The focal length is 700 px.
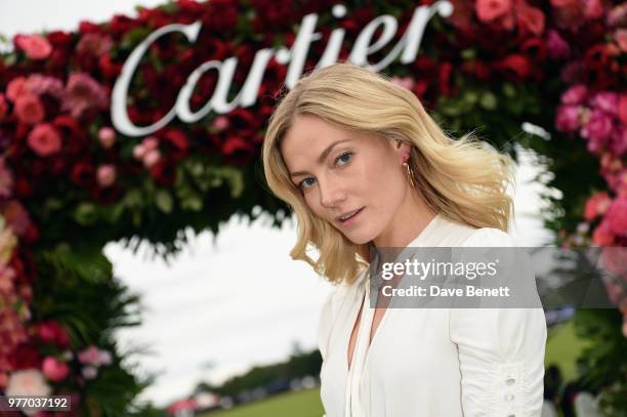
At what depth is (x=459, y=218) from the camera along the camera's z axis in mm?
1981

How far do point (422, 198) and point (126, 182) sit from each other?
6.65ft

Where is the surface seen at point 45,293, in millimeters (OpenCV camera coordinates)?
(-1400, 444, 3648)

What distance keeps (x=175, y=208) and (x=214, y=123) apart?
50cm

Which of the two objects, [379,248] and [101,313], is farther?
[101,313]

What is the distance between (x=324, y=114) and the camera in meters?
1.91

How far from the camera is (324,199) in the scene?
75.7 inches

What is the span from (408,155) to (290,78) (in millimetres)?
1607

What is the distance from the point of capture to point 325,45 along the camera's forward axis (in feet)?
11.9

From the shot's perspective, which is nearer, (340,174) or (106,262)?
(340,174)

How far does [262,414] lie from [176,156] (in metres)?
9.38

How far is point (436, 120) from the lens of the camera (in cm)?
343

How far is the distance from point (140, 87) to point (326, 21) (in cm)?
104

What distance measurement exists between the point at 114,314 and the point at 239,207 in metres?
0.91

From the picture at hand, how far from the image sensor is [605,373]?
328 cm

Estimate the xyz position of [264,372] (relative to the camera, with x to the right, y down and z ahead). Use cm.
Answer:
(-90, 302, 1287)

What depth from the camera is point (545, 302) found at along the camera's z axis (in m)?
3.24

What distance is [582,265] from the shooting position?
3324 mm

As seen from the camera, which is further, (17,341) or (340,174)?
(17,341)

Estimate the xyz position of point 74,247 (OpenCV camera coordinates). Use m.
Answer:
(-1.27, 0.21, 3.71)

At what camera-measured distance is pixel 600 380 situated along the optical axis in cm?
329
